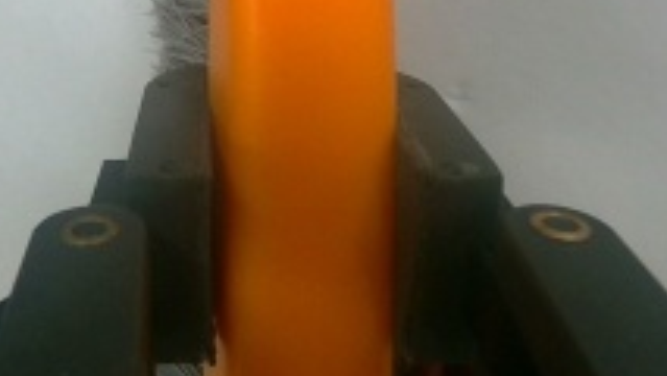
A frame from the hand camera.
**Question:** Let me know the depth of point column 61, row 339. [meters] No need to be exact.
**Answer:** It's roughly 0.05 m from the lens.

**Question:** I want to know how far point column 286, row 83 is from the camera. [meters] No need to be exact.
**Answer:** The depth is 0.07 m.

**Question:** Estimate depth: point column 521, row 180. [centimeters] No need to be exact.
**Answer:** It's roughly 13 cm from the lens.

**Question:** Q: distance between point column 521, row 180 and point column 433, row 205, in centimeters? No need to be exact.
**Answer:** Around 6 cm, point to point.

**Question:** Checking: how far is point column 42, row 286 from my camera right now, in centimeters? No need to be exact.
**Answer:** Point column 42, row 286 sits about 6 cm away.

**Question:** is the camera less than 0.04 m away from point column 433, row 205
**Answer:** no

